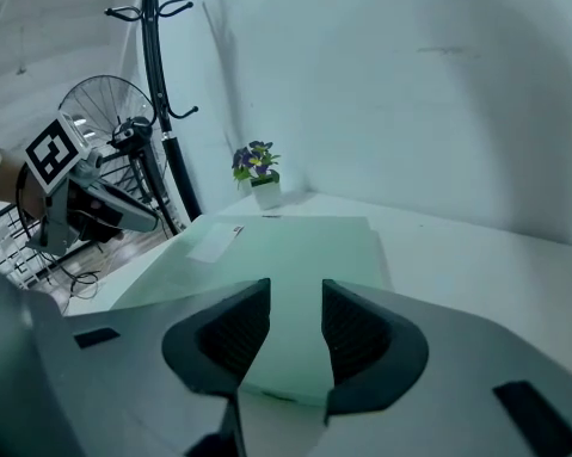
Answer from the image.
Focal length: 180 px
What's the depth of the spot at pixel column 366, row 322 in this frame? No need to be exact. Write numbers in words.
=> seven centimetres
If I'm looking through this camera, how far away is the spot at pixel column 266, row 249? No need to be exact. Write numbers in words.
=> twenty-five centimetres
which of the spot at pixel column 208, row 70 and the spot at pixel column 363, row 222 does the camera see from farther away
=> the spot at pixel column 208, row 70
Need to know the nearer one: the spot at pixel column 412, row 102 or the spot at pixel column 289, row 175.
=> the spot at pixel column 412, row 102
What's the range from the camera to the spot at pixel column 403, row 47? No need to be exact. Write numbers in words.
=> seventeen centimetres
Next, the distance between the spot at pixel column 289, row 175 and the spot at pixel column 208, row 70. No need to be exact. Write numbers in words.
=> fifty-two centimetres
